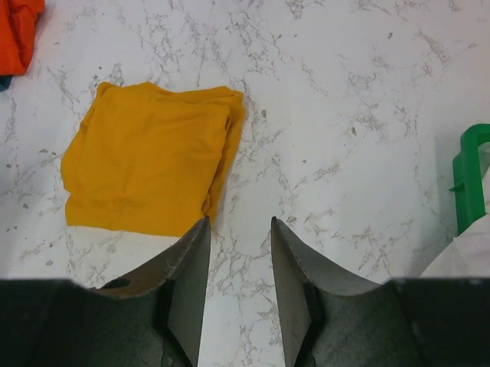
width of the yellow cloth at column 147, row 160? About 9.6 inches.
